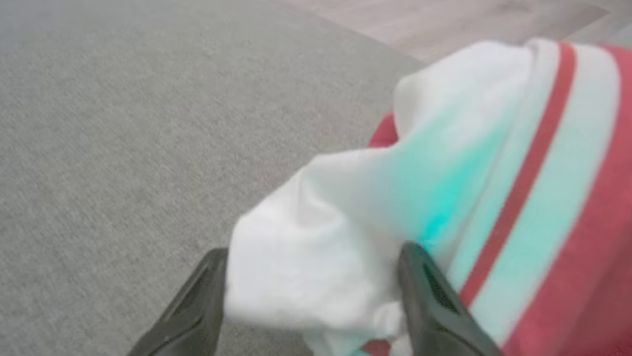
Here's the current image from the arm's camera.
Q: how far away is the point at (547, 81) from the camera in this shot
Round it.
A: Approximately 9 centimetres
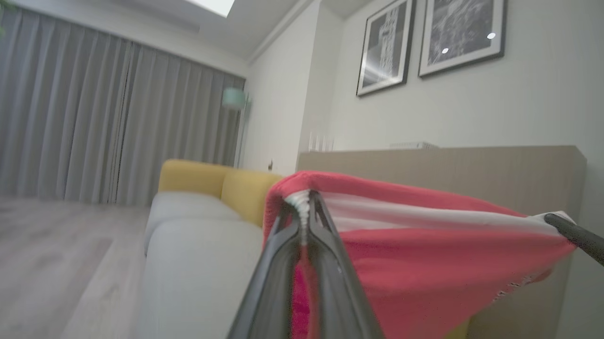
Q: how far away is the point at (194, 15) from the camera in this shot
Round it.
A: Approximately 262 centimetres
